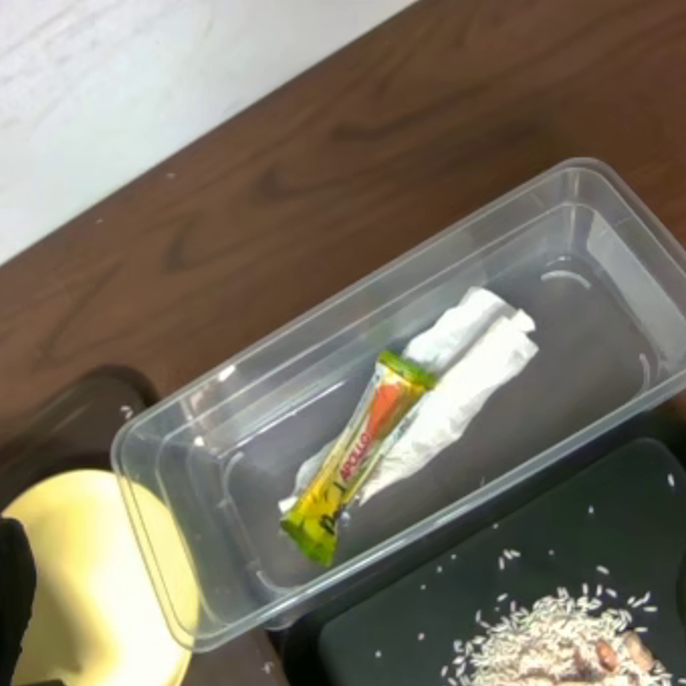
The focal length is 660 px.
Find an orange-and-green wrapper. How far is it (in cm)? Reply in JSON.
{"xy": [400, 384], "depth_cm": 42.3}
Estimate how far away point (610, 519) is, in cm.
38.8
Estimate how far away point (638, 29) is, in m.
0.481
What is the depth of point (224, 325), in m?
0.497
